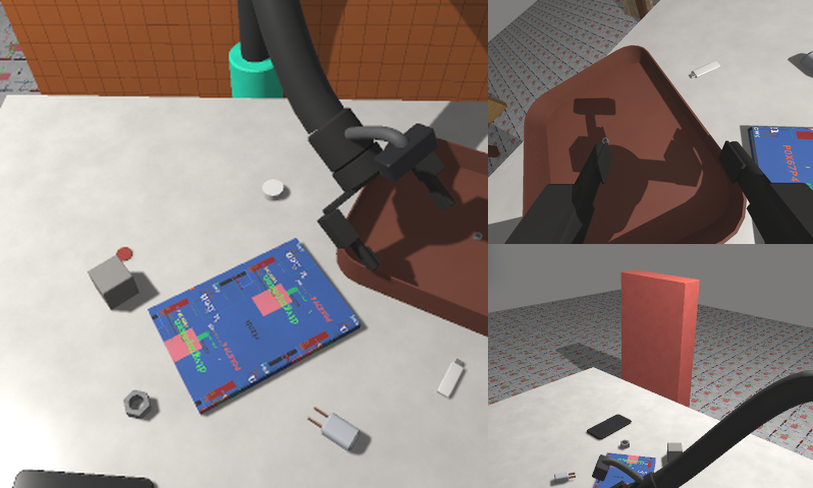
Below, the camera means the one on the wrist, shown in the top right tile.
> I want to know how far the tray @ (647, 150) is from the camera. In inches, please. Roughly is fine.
7 inches
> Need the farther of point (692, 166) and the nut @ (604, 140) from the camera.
the nut @ (604, 140)
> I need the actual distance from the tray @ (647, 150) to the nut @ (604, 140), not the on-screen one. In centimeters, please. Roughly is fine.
7 centimeters
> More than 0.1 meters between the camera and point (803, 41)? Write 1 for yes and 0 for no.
1
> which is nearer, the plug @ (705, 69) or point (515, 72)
the plug @ (705, 69)
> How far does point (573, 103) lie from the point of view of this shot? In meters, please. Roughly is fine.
0.25 meters
